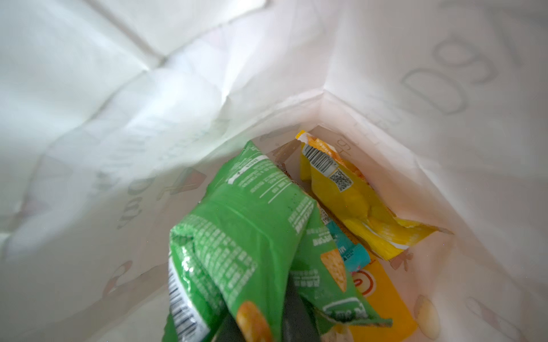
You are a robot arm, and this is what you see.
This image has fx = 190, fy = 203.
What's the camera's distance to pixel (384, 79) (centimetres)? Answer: 6.8 centimetres
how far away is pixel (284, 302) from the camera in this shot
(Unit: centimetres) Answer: 6.6 centimetres
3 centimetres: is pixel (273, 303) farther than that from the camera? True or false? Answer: True
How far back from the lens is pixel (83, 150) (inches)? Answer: 2.5 inches
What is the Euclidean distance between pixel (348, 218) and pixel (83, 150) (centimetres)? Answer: 17.3 centimetres
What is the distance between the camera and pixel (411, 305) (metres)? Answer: 0.154 metres
